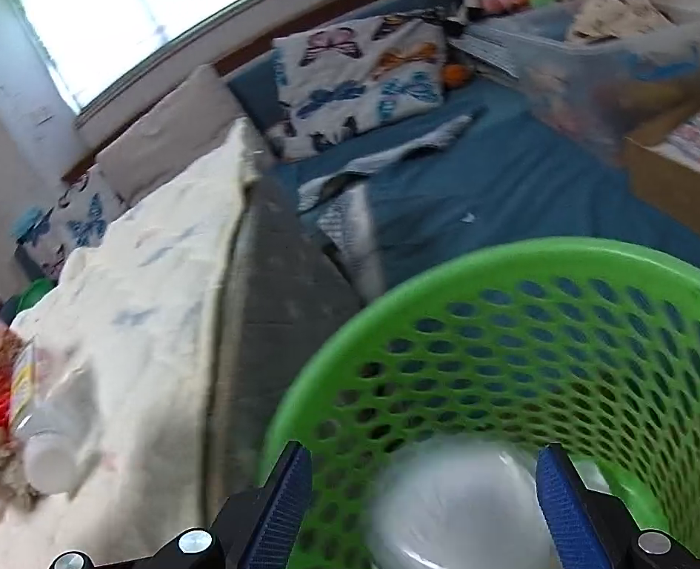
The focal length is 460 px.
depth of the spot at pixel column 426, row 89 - 1.320m
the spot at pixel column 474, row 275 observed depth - 0.271m
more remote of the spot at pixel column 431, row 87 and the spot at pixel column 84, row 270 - the spot at pixel column 431, row 87
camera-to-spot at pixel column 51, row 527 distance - 0.234m
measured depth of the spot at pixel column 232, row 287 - 0.343m
